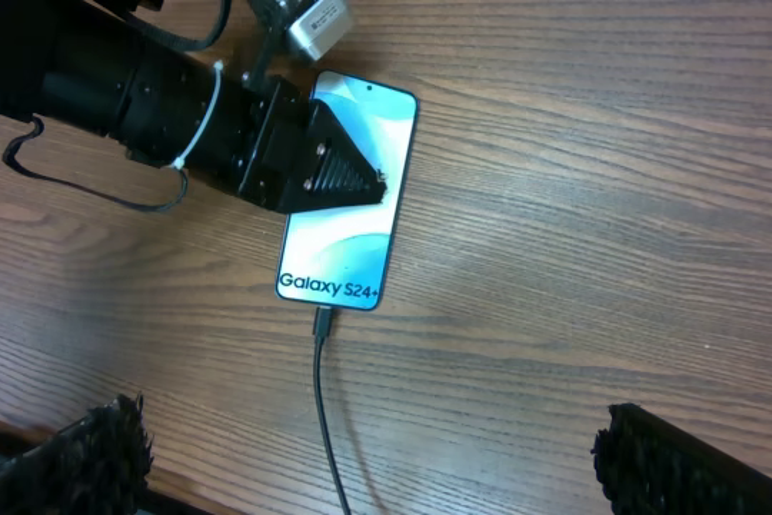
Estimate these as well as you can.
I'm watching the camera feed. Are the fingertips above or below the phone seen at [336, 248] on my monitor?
below
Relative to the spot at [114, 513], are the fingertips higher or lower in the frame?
higher
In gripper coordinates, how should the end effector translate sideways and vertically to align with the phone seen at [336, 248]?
left: 1.4 in, down: 2.5 in
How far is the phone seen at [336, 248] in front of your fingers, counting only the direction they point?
9.2 in
